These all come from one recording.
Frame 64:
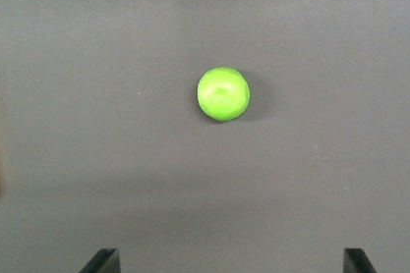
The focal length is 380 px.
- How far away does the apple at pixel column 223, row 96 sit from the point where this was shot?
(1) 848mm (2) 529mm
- 2
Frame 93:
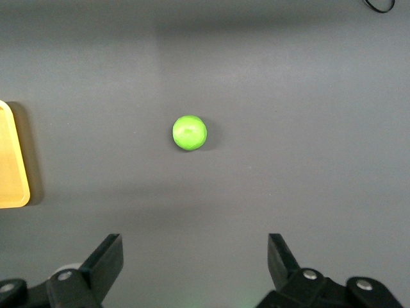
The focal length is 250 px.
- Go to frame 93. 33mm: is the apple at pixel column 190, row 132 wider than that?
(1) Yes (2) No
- 1
